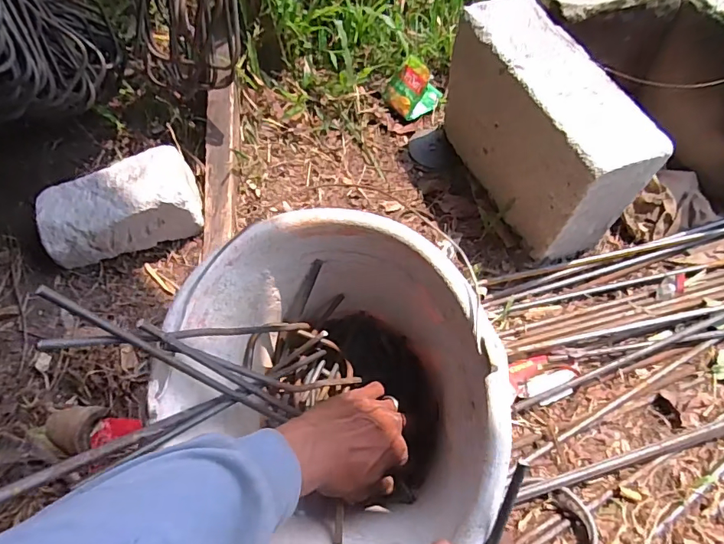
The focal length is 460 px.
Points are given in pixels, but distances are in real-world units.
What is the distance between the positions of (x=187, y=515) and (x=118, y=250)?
0.480 m

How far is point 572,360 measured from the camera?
0.528 m

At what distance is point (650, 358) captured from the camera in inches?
20.74

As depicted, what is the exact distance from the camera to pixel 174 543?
229mm

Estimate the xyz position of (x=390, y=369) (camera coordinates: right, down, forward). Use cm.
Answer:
(3.2, 10.8, 51.0)

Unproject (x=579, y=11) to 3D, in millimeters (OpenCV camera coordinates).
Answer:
(279, -332, 591)

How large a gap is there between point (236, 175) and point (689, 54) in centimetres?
64.4

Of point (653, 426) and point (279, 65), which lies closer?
point (653, 426)

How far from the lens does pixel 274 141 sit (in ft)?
2.378

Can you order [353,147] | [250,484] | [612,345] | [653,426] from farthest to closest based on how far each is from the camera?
[353,147] → [612,345] → [653,426] → [250,484]

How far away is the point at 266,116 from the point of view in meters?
0.724

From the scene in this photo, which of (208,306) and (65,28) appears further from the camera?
(65,28)

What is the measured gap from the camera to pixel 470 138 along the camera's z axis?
66.5cm

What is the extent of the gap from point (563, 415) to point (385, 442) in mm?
234

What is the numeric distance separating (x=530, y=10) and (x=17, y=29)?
0.574m

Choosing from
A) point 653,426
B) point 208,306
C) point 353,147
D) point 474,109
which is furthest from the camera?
point 353,147

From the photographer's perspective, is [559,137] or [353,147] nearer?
[559,137]

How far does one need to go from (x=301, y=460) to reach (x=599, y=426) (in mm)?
342

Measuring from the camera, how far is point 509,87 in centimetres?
54.6

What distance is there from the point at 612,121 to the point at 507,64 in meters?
0.136

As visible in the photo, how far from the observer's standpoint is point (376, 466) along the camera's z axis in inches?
15.03

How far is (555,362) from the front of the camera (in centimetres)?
53.0

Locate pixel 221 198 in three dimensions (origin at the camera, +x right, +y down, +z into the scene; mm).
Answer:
(-195, -101, 642)
